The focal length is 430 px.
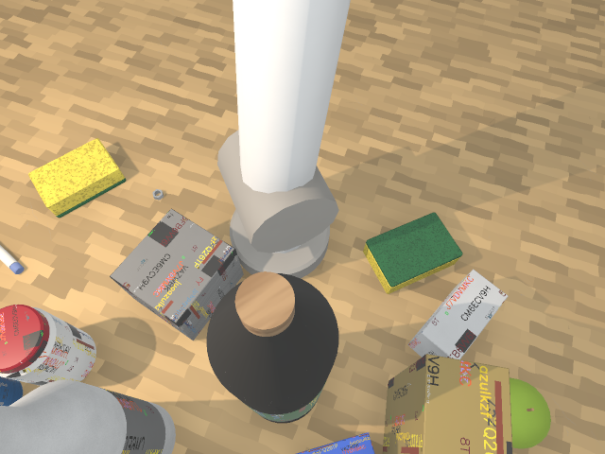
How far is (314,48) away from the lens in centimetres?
26.8

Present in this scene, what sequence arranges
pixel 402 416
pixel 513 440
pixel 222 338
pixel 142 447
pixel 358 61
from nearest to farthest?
pixel 222 338
pixel 142 447
pixel 402 416
pixel 513 440
pixel 358 61

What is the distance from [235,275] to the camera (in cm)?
52.5

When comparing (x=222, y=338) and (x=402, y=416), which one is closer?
(x=222, y=338)

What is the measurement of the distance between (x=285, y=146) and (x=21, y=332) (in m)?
0.299

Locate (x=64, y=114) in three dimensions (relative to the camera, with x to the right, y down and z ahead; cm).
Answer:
(-37.0, -17.4, 66.7)

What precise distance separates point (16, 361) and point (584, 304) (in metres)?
0.630

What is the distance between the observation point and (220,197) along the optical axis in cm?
60.3

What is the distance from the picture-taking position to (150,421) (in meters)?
0.395

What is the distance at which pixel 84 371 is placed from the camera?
478mm

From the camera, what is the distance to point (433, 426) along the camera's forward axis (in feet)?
1.052

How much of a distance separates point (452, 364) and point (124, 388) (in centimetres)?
36.1

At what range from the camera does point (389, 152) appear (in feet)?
2.102

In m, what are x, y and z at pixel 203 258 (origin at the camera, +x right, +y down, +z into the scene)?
(-0.108, 0.035, 0.471)

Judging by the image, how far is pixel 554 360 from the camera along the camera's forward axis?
50.6cm

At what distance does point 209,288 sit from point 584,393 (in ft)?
1.451

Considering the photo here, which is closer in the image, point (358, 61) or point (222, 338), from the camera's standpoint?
point (222, 338)

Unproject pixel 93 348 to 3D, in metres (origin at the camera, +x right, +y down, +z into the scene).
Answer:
(-0.241, 0.140, 0.493)

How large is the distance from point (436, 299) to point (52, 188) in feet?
1.703

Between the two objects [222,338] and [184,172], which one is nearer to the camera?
[222,338]

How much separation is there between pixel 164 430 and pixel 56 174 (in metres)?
0.367

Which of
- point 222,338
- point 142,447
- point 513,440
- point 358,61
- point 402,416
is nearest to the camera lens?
point 222,338

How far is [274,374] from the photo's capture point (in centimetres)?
24.7
